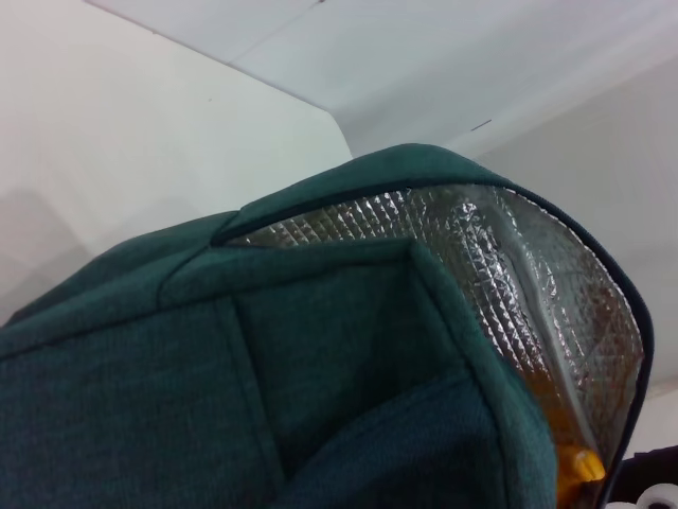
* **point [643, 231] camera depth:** 1.29 metres
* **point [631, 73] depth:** 1.20 metres
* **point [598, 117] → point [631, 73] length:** 0.10 metres
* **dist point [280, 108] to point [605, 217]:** 0.89 metres
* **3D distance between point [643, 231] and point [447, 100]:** 0.62 metres
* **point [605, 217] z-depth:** 1.29 metres
